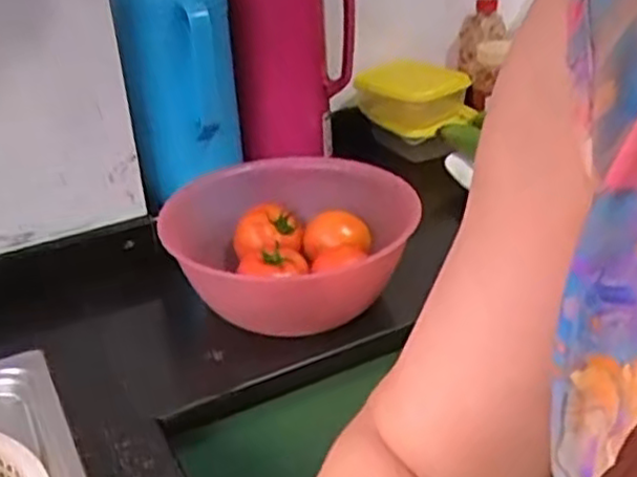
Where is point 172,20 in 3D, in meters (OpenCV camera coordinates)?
(-0.144, -0.216, 0.737)

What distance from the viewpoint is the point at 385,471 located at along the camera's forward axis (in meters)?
0.32

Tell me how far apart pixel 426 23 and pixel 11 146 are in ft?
2.03

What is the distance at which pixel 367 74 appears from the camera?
1017 mm

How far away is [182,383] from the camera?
0.67 m

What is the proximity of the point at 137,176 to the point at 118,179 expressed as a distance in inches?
0.92

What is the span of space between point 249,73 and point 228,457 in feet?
1.42

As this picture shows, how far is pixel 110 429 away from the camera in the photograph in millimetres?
604

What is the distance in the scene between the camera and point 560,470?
295mm

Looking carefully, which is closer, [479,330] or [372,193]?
[479,330]

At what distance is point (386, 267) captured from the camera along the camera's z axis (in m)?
0.66

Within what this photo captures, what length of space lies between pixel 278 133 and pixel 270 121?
0.115 feet

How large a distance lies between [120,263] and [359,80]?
41.4cm

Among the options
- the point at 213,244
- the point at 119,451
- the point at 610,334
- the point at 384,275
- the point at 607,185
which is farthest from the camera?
the point at 213,244

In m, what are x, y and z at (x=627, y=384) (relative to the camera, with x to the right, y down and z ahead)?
(0.101, 0.048, 0.246)

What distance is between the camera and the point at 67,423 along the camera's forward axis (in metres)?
0.61

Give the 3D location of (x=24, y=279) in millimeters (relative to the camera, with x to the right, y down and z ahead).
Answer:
(-310, 43, 782)

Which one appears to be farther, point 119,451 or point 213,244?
point 213,244

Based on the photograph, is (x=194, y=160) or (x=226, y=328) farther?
(x=194, y=160)

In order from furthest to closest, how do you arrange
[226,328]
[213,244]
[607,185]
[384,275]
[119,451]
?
[213,244] > [226,328] > [384,275] > [119,451] > [607,185]

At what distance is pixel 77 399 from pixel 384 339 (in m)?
0.28

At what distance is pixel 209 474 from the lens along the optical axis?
0.73 meters

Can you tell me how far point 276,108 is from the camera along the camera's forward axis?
0.95 metres
